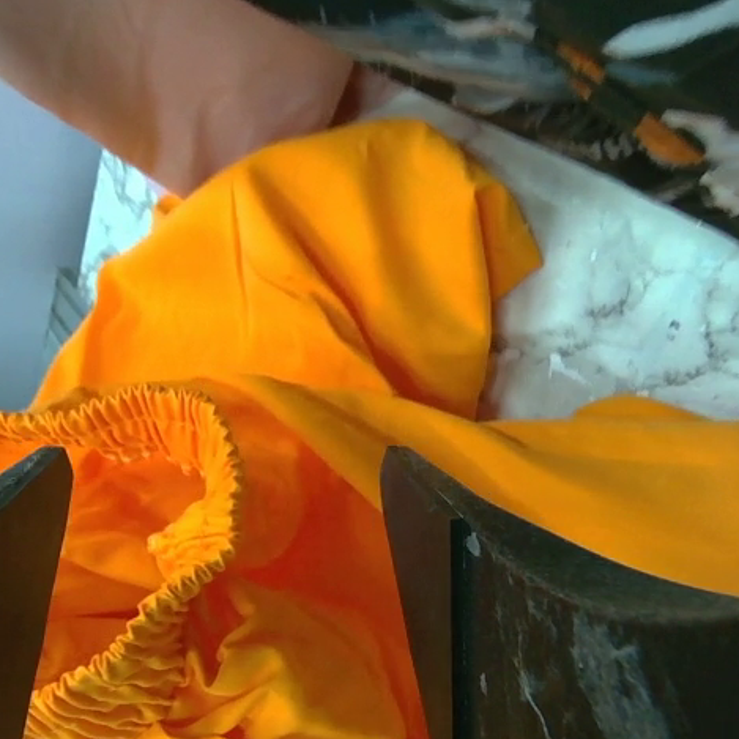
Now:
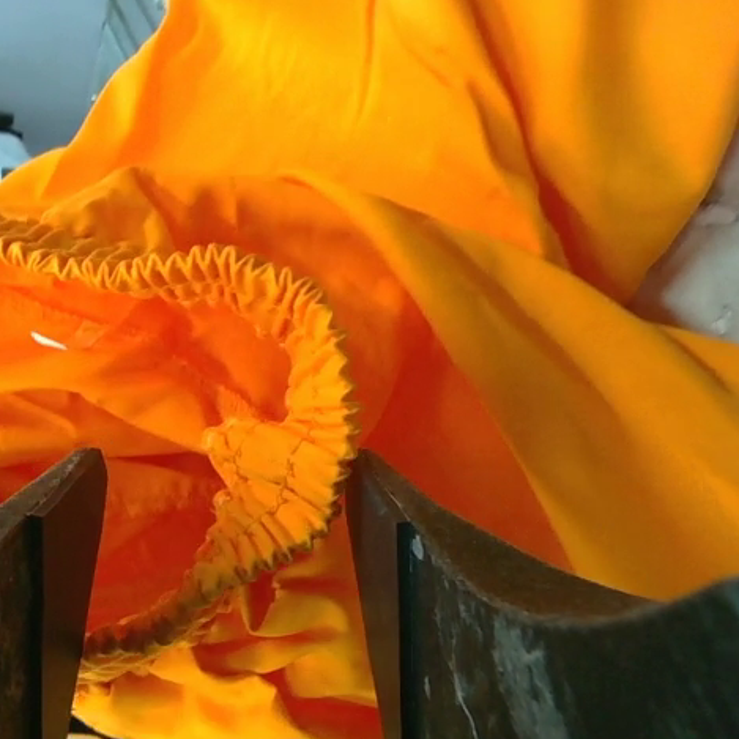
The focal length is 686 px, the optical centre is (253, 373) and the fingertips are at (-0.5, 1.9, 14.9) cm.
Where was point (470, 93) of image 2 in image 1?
[314, 299]
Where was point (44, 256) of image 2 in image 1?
[18, 416]
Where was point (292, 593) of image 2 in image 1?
[237, 650]
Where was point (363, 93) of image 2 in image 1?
[245, 322]
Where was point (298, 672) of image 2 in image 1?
[252, 723]
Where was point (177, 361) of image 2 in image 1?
[129, 522]
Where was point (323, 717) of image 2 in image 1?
out of view
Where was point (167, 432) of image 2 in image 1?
[124, 575]
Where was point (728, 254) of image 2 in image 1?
[526, 378]
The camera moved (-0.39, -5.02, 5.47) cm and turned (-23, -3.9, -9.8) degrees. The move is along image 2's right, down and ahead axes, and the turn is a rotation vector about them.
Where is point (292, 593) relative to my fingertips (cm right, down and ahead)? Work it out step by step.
Match in image 1: (237, 650)
Lens distortion: small
Corrected for the turn = (237, 650) rotated by (23, 3.9, 9.8) degrees = (263, 360)
Shift in y = 360 - 593 = -233 px
Pixels from centre = 360 - 373 = -13 px
Depth = (focal length · move down - pixels from centre · move ahead) / shift = (686 · (-5.02) - (-13) · 5.47) / (-233) = (-3443.72 - (-71.11)) / (-233) = -3372.61 / (-233) = 14.5 cm
Right of the camera = (x - centre x) · depth / focal length = (292 - 253) · 14.5 / 686 = 0.8 cm
Down from the camera = (y - centre y) · depth / focal length = (593 - 373) · 14.5 / 686 = 4.7 cm
Offset = (right, down, depth) - fingertips = (0.8, 4.7, 14.5) - (-0.5, 1.9, 14.9) = (1.3, 2.8, -0.4) cm
Between the fingers? maybe
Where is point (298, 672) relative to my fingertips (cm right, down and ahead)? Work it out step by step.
Match in image 1: (252, 723)
Lens distortion: small
Corrected for the turn = (252, 723) rotated by (23, 3.9, 9.8) degrees = (266, 422)
Shift in y = 422 - 672 = -250 px
Pixels from centre = 422 - 373 = 49 px
Depth = (focal length · move down - pixels from centre · move ahead) / shift = (686 · (-5.02) - 49 · 5.47) / (-250) = (-3443.72 - 268.03) / (-250) = -3711.75 / (-250) = 14.8 cm
Right of the camera = (x - centre x) · depth / focal length = (298 - 253) · 14.8 / 686 = 1.0 cm
Down from the camera = (y - centre y) · depth / focal length = (672 - 373) · 14.8 / 686 = 6.5 cm
Offset = (right, down, depth) - fingertips = (1.0, 6.5, 14.8) - (-0.5, 1.9, 14.9) = (1.5, 4.6, -0.1) cm
Between the fingers? no
